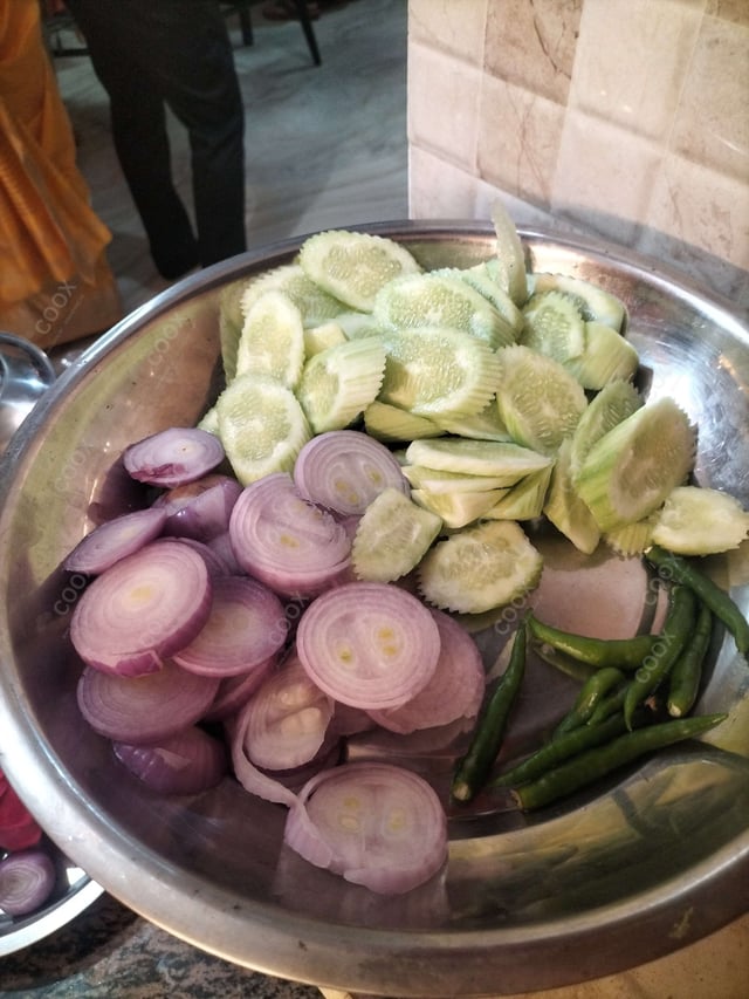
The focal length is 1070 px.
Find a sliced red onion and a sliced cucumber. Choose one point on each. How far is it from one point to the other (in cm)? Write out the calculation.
Sliced red onion: pixel (370, 826), depth: about 36.7 cm
Sliced cucumber: pixel (478, 458), depth: about 43.1 cm
Gap in the image plane: about 13.6 cm
Depth gap = 43.1 - 36.7 = 6.4 cm
Straight-line distance = sqrt(gap in the image plane^2 + depth gap^2) = sqrt(13.6^2 + 6.4^2) = 15.0 cm
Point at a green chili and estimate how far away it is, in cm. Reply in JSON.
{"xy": [609, 759], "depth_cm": 38.4}
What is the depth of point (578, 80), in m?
0.48
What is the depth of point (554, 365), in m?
0.46
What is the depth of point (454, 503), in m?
0.43
